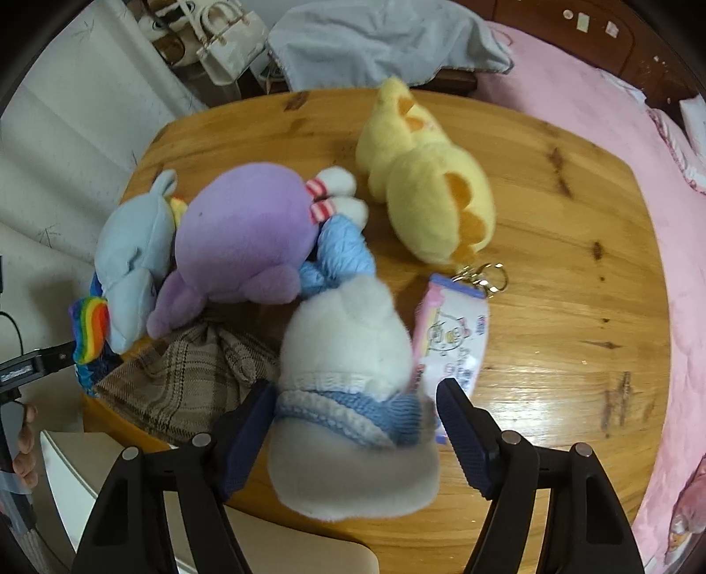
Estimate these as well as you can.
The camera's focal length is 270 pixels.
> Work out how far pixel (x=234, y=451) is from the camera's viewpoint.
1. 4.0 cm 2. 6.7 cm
2
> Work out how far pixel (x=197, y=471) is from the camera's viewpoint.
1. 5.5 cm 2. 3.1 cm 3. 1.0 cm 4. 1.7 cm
1
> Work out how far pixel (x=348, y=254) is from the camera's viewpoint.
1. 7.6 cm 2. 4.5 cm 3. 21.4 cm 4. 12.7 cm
4
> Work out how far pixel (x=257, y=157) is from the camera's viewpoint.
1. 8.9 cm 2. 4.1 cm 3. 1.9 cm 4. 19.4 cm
4
